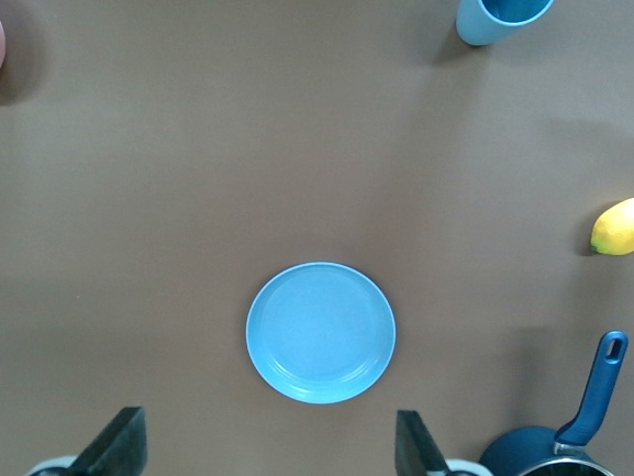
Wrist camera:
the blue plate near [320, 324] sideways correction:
right 3.9 cm
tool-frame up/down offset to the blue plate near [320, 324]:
down 6.9 cm
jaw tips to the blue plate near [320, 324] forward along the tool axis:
41.3 cm
